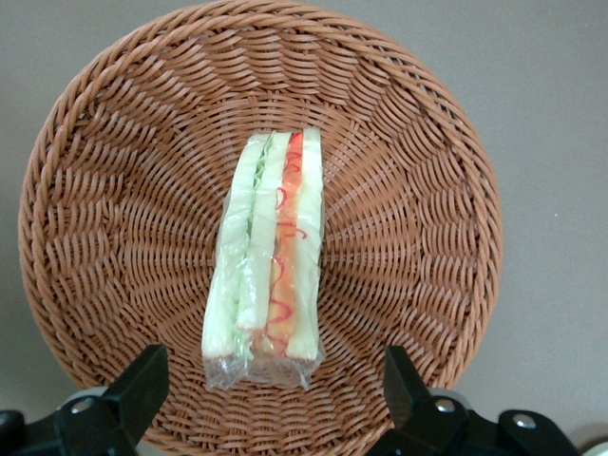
farther from camera (the surface at x=318, y=192 vs the surface at x=248, y=236): the surface at x=318, y=192
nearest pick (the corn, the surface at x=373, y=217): corn not visible
round reddish-brown wicker basket position in the image: x=114, y=190
